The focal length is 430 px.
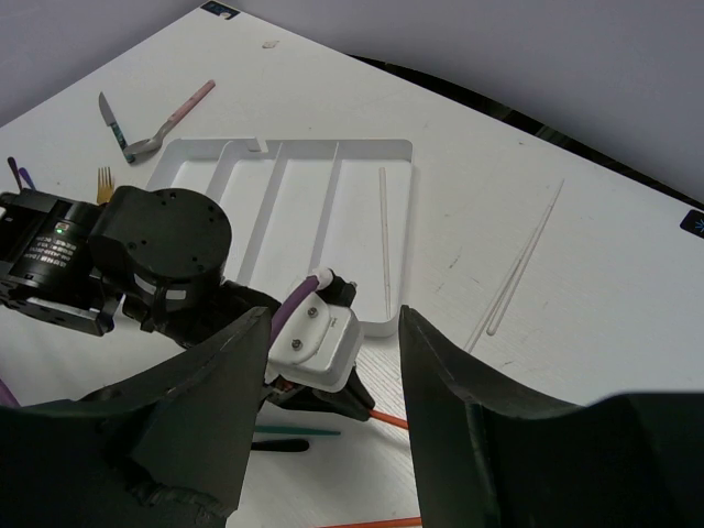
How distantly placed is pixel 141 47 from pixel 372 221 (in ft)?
2.244

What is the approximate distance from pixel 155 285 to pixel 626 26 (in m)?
0.529

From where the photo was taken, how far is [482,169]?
560 mm

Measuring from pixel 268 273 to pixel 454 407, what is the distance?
45.9 cm

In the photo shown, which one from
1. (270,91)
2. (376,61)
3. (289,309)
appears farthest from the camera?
(376,61)

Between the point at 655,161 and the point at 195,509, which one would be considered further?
the point at 655,161

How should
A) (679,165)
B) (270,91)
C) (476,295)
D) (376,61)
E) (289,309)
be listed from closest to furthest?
(289,309)
(476,295)
(679,165)
(270,91)
(376,61)

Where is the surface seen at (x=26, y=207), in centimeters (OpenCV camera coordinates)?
(-21.1, -4.1, 27.6)

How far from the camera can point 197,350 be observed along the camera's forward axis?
10.2cm

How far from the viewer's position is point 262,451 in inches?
16.16

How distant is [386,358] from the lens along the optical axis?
17.45 inches

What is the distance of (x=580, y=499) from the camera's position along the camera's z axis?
0.040m

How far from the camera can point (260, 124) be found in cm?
67.6

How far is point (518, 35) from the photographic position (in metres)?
0.548

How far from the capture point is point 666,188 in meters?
0.524

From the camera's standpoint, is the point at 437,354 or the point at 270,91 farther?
the point at 270,91

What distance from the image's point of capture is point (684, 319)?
42.0cm

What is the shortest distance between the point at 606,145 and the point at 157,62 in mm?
797

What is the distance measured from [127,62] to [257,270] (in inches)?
24.46

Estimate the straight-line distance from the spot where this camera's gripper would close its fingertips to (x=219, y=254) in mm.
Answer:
112

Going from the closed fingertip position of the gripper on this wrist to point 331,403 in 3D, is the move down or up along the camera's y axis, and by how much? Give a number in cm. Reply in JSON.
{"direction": "down", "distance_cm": 8.5}

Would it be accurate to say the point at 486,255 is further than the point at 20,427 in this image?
Yes

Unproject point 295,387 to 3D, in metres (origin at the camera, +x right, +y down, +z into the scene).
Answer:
(-0.037, 0.076, 0.280)

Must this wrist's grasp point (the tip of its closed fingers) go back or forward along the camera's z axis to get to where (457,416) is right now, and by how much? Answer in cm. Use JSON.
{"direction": "back", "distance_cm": 7.8}

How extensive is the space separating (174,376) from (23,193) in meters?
0.278

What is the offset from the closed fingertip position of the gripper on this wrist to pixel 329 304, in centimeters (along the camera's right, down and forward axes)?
(-0.6, 0.2, 8.9)

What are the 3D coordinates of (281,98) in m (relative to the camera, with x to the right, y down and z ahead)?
(-0.117, -0.282, 0.705)
